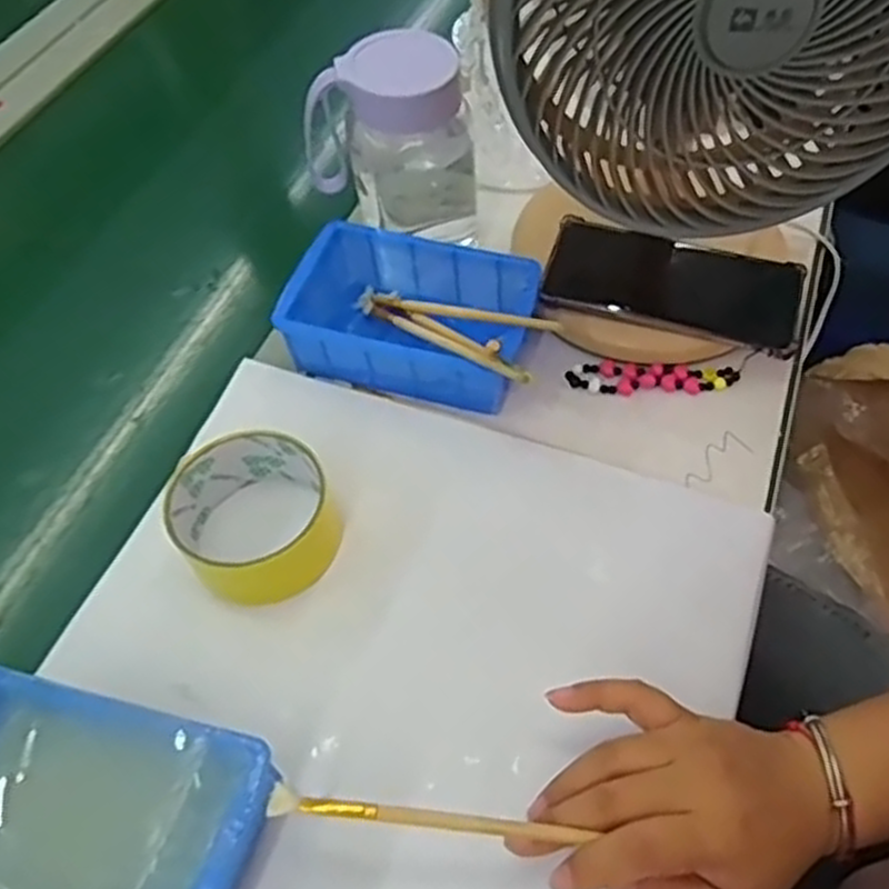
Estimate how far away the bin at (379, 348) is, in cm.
54.2
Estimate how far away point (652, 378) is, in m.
0.546
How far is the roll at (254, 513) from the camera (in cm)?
46.4
